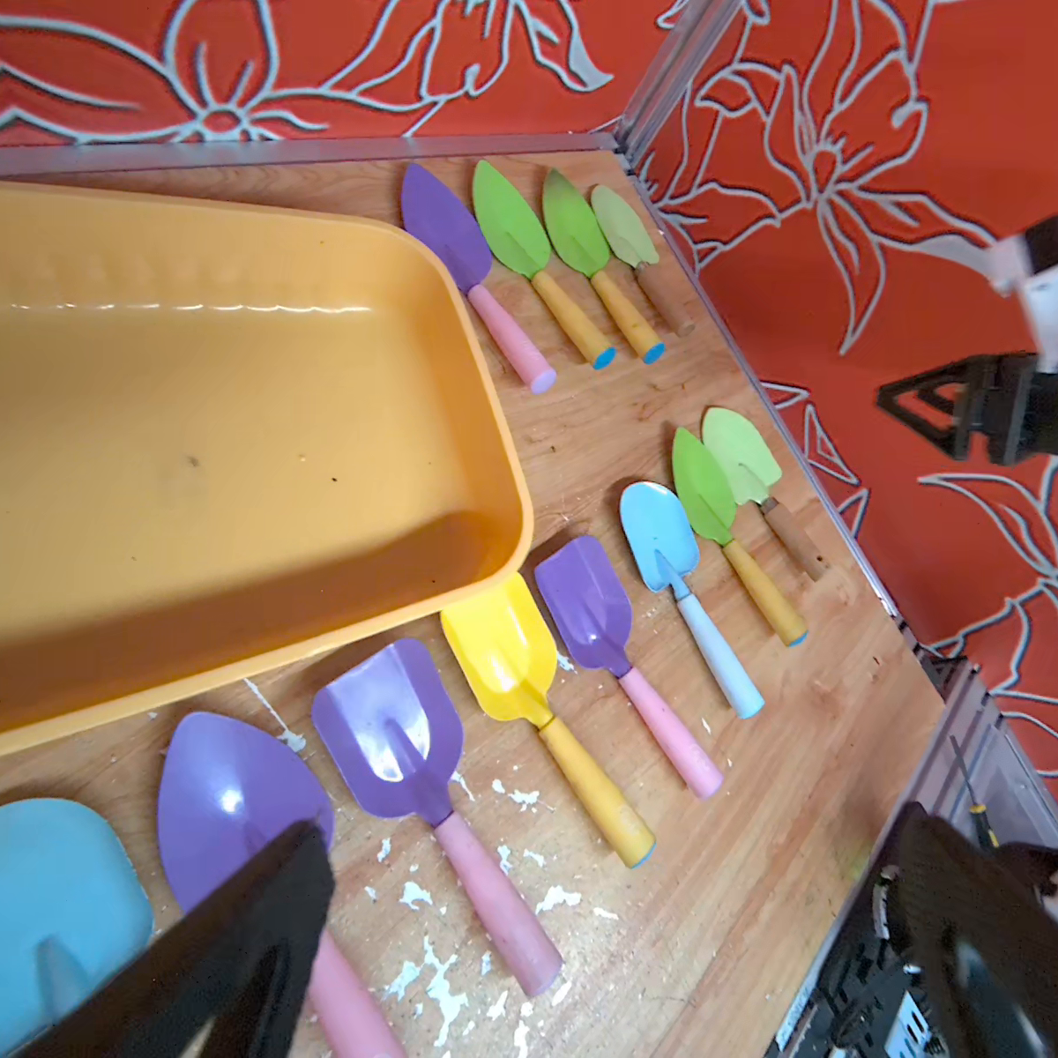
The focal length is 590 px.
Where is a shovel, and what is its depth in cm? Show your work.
Pixel: (581, 585)
Edges: (559, 550), (668, 758)
Apparent size = sqrt((668 - 559)^2 + (758 - 550)^2) = 235 px
Actual size ≈ 16.8 cm
Distance = focal length * actual size / apparent size = 590 * 16.8 / 235 = 42.2 cm
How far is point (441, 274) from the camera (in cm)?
41.7
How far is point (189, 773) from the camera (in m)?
0.295
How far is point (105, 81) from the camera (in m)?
0.382
